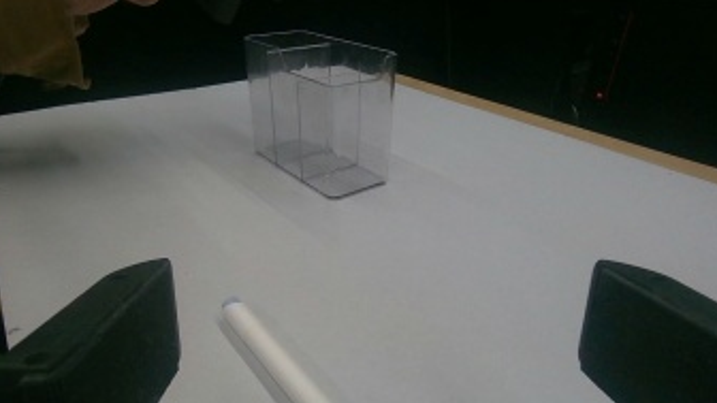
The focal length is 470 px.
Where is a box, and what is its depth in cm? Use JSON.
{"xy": [329, 146], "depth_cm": 33.4}
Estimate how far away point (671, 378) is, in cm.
7.4
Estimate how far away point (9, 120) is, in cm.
51.0
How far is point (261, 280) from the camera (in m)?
0.275
